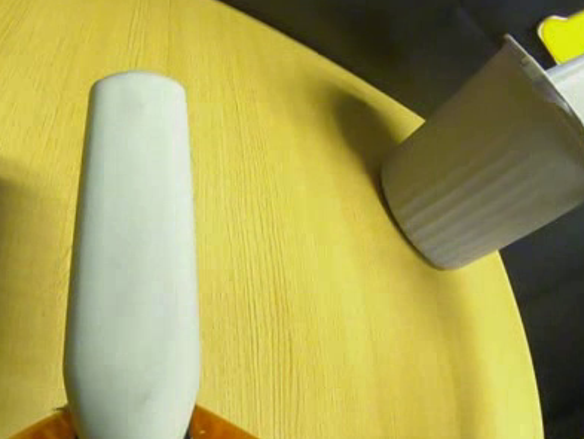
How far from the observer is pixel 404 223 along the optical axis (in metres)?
0.508

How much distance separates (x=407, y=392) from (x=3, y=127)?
1.244 feet

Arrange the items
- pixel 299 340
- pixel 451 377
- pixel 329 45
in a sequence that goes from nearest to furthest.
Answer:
1. pixel 299 340
2. pixel 451 377
3. pixel 329 45

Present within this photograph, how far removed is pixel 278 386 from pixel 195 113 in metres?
0.248

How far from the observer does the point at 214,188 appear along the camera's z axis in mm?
340

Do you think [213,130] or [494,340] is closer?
[213,130]

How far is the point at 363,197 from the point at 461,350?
21.2cm

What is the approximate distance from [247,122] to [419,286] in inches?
9.82

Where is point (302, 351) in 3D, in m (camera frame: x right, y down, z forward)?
(0.011, 0.100, 0.312)

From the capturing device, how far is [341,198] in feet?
1.485

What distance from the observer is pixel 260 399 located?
0.880ft

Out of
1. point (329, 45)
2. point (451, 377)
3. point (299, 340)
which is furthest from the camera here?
point (329, 45)

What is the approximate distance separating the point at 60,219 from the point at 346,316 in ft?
0.756

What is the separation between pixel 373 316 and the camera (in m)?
0.391

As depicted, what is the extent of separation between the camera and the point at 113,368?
0.101 meters

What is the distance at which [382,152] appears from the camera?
0.591 m

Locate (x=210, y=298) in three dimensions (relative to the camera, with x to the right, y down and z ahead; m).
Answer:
(-0.048, 0.055, 0.284)

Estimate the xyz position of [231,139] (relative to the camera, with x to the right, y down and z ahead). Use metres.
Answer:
(-0.049, -0.075, 0.388)

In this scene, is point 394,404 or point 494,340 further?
point 494,340

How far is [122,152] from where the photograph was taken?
129mm

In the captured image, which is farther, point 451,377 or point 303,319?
point 451,377

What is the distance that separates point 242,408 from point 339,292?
14.6 centimetres

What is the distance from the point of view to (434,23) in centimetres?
60.2
